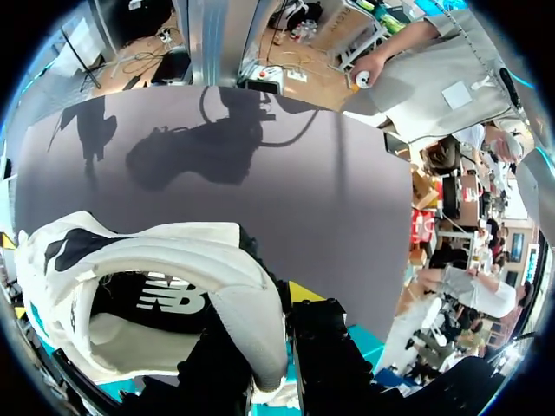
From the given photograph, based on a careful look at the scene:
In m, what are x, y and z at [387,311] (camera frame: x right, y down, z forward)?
(0.415, 0.371, 0.519)

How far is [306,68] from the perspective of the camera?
126.9cm

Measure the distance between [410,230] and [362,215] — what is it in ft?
0.92

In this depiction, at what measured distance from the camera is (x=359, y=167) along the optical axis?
1.534 feet

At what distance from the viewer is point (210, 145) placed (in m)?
0.36

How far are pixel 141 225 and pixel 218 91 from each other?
1.162ft

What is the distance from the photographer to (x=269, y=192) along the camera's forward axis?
0.39 m

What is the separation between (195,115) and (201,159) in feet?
0.37

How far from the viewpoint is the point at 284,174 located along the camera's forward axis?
15.88 inches

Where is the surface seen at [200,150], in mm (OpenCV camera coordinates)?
(-159, -132, 351)

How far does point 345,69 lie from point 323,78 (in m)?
0.39

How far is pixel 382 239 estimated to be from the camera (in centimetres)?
49.5

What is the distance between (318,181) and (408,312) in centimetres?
253.5

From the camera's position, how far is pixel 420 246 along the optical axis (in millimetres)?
1392

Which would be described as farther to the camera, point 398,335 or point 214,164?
point 398,335

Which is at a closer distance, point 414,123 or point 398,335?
point 414,123

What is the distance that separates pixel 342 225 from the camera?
44.8cm

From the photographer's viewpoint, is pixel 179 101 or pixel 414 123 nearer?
pixel 179 101

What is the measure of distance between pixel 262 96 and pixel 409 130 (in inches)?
21.10

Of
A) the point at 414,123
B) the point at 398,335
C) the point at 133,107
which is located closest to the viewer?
the point at 133,107

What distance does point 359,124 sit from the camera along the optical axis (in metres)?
0.47

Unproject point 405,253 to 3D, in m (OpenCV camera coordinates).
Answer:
(0.473, 0.150, 0.538)

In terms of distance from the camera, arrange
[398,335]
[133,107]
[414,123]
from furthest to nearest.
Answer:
[398,335] > [414,123] > [133,107]
